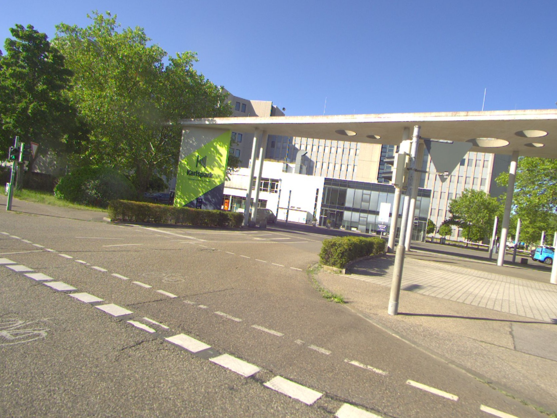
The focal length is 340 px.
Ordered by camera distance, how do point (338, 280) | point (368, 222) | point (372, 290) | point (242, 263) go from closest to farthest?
point (372, 290) → point (338, 280) → point (242, 263) → point (368, 222)

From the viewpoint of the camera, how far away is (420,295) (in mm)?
8129

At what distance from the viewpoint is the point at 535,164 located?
27.3 m

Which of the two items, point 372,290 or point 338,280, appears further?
point 338,280

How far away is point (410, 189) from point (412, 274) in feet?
25.5

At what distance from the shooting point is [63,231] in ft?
39.7

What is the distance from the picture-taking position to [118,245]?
10.5 meters

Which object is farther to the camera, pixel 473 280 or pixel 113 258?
pixel 473 280

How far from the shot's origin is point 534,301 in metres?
10.0

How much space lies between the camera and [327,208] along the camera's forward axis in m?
56.7

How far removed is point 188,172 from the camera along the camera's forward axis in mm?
31927

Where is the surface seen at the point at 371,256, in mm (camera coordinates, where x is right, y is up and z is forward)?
(4633, -2267, 16681)

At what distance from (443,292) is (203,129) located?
26.7 m

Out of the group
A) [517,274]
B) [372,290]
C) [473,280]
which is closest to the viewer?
[372,290]

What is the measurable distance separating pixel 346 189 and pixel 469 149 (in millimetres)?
50413

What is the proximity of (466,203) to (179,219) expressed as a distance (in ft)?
163

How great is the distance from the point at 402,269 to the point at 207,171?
27079 millimetres

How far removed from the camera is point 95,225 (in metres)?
15.8

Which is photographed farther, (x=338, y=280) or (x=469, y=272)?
(x=469, y=272)

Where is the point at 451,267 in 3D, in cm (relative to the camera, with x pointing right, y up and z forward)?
(924, -302, 1770)

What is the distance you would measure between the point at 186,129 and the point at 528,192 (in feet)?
99.5

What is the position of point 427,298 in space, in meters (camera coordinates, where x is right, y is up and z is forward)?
(3.54, -2.05, 7.91)

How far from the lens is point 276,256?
13.0 m
